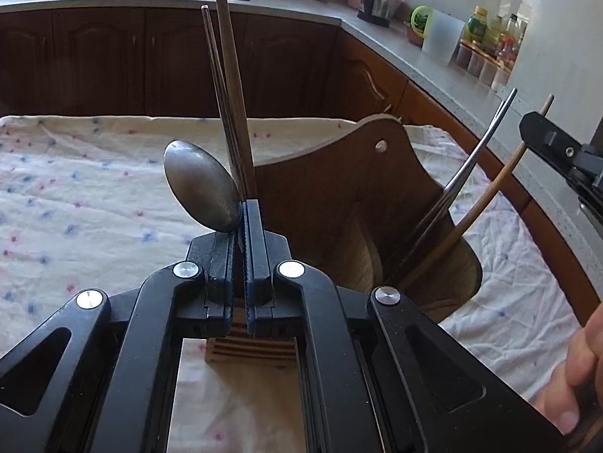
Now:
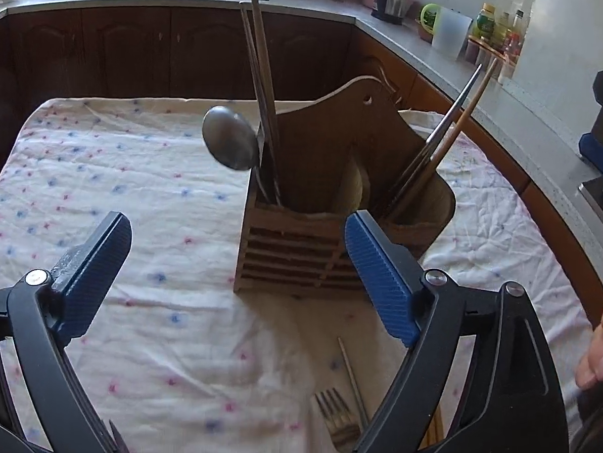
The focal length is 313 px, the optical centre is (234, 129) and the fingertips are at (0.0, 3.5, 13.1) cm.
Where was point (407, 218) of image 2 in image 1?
[420, 291]
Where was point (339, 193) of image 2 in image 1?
[337, 249]
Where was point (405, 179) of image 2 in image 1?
[416, 237]
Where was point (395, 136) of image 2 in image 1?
[409, 187]
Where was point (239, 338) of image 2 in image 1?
[213, 416]
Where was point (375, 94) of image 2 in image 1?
[390, 140]
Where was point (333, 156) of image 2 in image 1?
[331, 212]
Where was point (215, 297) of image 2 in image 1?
[183, 369]
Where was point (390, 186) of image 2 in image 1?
[397, 243]
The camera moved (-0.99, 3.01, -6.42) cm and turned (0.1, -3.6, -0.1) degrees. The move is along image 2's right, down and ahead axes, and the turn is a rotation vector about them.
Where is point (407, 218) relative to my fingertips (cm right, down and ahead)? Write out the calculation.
Match in image 1: (420, 291)
Lens distortion: too large to triangulate
Estimated depth ≈ 21.7 cm
Right of the camera ≈ 13.9 cm
Down from the camera ≈ 7.2 cm
Offset = (right, down, depth) − fingertips = (13.9, 7.2, 21.7) − (0.0, 3.5, 13.1) = (13.9, 3.7, 8.6) cm
Between the fingers? no
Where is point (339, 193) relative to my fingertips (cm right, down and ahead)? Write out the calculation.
Match in image 1: (337, 249)
Lens distortion: too large to triangulate
Estimated depth ≈ 23.1 cm
Right of the camera ≈ 8.2 cm
Down from the camera ≈ 5.0 cm
Offset = (right, down, depth) − fingertips = (8.2, 5.0, 23.1) − (0.0, 3.5, 13.1) = (8.2, 1.5, 10.0) cm
Between the fingers? no
